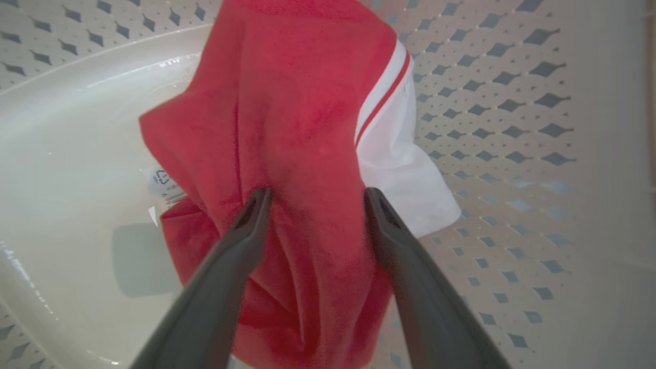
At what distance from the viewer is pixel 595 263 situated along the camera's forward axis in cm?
9.2

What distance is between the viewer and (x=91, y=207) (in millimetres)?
145

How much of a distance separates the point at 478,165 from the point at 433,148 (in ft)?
0.091

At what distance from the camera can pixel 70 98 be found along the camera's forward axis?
0.129 metres

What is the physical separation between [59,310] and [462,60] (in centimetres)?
26.2

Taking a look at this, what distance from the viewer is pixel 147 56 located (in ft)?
0.435

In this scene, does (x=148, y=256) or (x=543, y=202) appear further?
(x=148, y=256)

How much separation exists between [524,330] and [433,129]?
4.15 inches

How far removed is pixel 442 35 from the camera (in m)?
0.113

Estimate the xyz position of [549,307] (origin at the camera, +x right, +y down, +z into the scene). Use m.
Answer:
(0.094, 0.055, 0.102)

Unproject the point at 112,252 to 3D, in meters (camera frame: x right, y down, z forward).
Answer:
(-0.135, 0.047, 0.150)

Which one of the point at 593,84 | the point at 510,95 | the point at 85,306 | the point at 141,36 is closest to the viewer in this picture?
the point at 593,84

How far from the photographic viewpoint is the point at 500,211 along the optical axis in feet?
0.396

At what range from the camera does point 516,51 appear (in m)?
0.093

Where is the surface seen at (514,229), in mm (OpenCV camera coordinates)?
(88, 24, 117)

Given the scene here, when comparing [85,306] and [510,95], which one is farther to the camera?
[85,306]

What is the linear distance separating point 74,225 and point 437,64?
0.225m

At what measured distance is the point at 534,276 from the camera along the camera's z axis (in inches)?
4.29

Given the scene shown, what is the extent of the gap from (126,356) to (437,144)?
23.6cm

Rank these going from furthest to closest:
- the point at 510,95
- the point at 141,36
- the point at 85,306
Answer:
the point at 85,306, the point at 141,36, the point at 510,95

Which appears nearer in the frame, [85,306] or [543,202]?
[543,202]

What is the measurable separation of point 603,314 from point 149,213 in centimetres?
22.9

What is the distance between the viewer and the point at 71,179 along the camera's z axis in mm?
140
